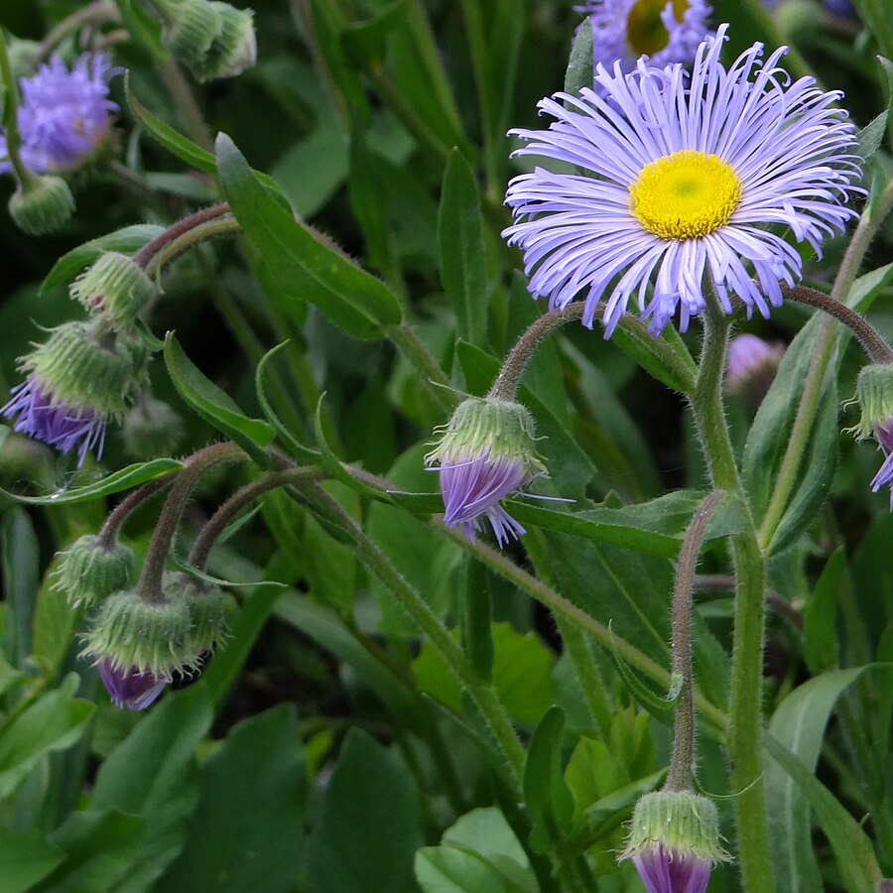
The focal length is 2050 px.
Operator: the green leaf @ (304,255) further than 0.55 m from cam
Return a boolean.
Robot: False
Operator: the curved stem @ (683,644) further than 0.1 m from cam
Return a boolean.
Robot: True
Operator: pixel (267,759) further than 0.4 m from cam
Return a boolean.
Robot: False
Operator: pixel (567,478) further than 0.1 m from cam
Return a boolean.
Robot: True
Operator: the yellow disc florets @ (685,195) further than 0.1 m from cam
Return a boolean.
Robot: True
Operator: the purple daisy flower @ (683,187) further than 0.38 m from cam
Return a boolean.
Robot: False
